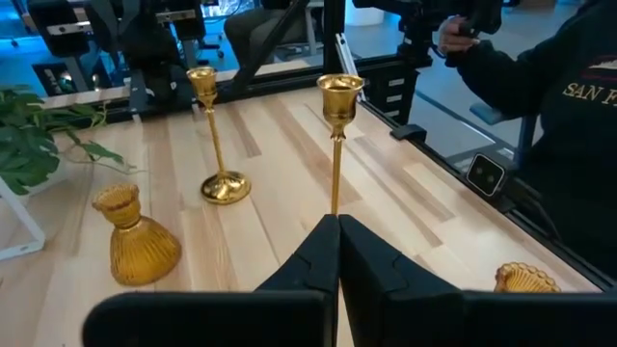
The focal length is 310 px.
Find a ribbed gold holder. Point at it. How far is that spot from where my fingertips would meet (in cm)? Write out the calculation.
Where the fingertips would meet: at (339, 231), depth ≈ 11.0 cm
Ribbed gold holder: at (145, 247), depth ≈ 31.6 cm
Forward = object depth - fingertip depth = 31.6 - 11.0 = 20.6 cm
Right of the fingertips ≈ -17.9 cm
Down from the fingertips ≈ 5.2 cm
Straight-line distance = sqrt(forward^2 + right^2 + down^2) = sqrt(20.6^2 + (-17.9)^2 + 5.2^2) = 27.8 cm
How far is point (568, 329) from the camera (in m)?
0.036
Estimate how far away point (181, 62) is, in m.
0.617
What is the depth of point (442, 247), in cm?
35.3
